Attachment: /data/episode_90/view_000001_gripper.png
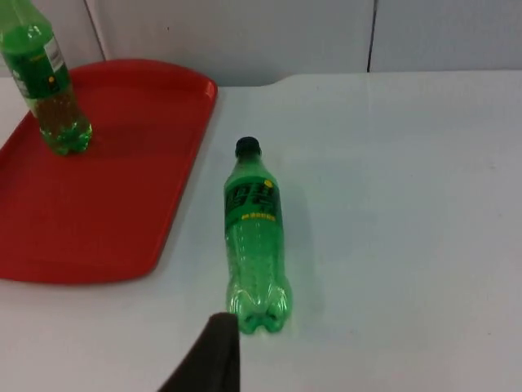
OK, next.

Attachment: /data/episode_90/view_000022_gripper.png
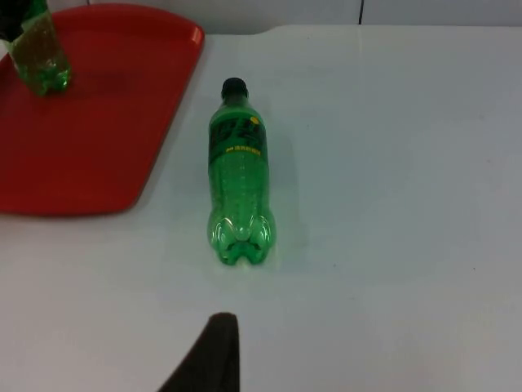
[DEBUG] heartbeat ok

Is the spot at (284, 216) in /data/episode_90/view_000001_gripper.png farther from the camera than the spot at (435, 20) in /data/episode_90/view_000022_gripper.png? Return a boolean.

False

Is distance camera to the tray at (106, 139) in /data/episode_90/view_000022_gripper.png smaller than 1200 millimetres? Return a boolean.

True

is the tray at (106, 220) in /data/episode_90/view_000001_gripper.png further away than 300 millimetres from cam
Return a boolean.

True

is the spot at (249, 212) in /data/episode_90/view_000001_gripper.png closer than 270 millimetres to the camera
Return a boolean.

False

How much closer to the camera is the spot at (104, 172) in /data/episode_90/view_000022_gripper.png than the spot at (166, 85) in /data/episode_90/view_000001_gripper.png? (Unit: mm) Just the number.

191

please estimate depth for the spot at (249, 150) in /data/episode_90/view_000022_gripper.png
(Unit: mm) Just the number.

483

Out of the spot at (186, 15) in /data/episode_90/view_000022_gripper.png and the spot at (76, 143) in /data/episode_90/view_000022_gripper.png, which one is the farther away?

spot at (186, 15) in /data/episode_90/view_000022_gripper.png

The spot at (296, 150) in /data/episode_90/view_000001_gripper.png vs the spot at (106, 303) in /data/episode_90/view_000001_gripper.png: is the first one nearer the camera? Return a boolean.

False

